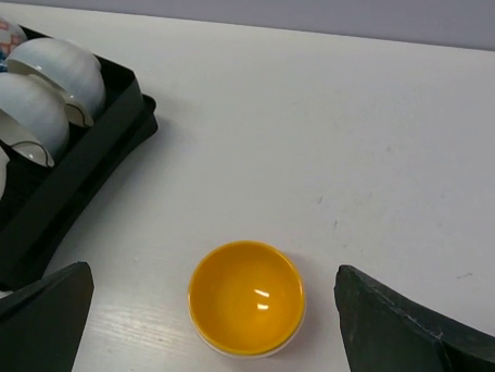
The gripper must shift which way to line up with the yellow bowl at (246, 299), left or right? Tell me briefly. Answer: Relative to my fingers, the yellow bowl at (246, 299) is on my right.
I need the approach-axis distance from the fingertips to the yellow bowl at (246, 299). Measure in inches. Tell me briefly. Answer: The approach-axis offset between the TCP and the yellow bowl at (246, 299) is 6 in.
